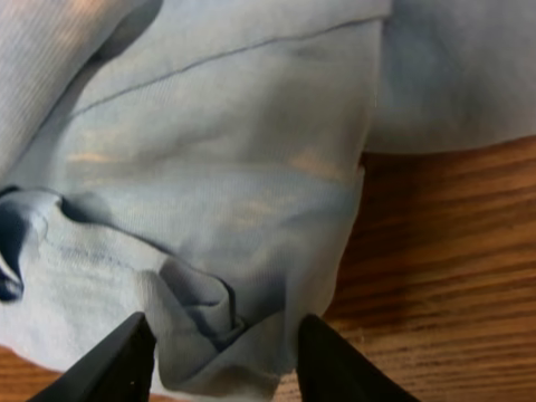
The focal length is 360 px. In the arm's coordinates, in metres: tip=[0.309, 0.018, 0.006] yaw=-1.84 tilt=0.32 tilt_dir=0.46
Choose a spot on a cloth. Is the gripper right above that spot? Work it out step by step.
Cloth: at (161, 137)
Going straight down, the gripper lands at: (226, 323)
Error right in the image ≈ -0.012 m
Error up in the image ≈ 0.051 m
Image right, in the arm's axes = (cos(yaw), sin(yaw)) = (cos(-1.84), sin(-1.84)) = (-0.266, -0.964)
Image up, in the arm's axes = (-sin(yaw), cos(yaw)) = (0.964, -0.266)
Move = error right × image right + error up × image up = -0.012 × (-0.266, -0.964) + 0.051 × (0.964, -0.266) = (0.052, -0.002) m
Target = tip + move = (0.309, 0.018) + (0.052, -0.002) = (0.361, 0.016) m
Distance to move = √(0.052² + (-0.002)²) = 0.052 m
Lined up (within 0.02 m)? 0.052 ≥ 0.02, so no
